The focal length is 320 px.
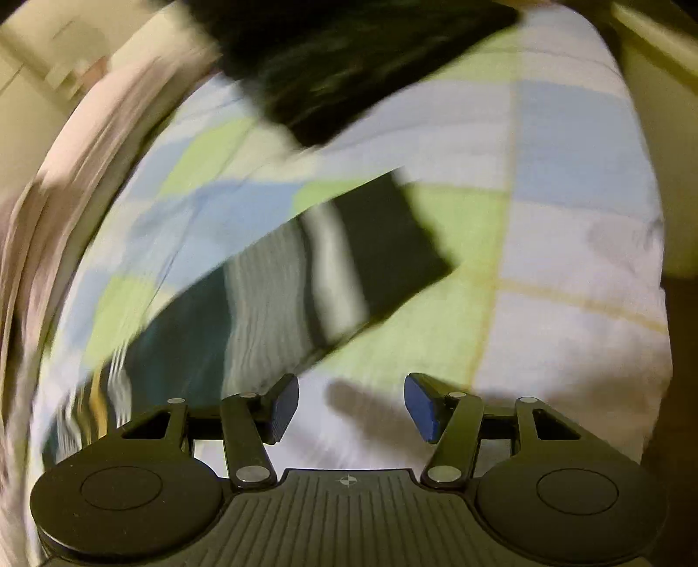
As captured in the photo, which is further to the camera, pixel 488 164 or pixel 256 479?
pixel 488 164

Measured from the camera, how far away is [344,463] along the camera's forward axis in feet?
0.468

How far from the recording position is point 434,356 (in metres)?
0.145

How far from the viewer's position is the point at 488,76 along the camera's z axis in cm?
19.7

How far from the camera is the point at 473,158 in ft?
0.576

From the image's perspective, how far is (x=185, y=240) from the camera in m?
0.270

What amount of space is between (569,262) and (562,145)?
0.085m

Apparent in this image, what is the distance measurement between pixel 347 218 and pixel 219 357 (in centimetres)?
12.2

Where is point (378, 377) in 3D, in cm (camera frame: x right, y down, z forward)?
(1.2, 3.5, 15.3)

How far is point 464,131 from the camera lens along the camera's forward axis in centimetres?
18.6

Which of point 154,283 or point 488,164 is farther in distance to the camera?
point 154,283

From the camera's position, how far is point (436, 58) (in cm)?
21.3

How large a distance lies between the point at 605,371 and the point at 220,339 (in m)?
0.220

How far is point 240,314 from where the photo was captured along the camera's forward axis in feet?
0.669

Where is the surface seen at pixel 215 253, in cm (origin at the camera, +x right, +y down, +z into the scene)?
(-11.2, -4.1, 24.1)

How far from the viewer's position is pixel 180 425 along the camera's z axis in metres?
0.072

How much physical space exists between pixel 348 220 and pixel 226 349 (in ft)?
0.372

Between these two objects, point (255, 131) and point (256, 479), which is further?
point (255, 131)

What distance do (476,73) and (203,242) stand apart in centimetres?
27.4

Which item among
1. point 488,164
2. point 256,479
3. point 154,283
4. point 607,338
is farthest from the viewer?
point 154,283

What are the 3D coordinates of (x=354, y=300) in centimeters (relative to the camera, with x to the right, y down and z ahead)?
(0.0, -0.2, 17.4)

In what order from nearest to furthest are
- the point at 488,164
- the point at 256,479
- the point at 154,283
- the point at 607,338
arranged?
the point at 256,479 < the point at 607,338 < the point at 488,164 < the point at 154,283

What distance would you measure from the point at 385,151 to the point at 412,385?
16.4 cm
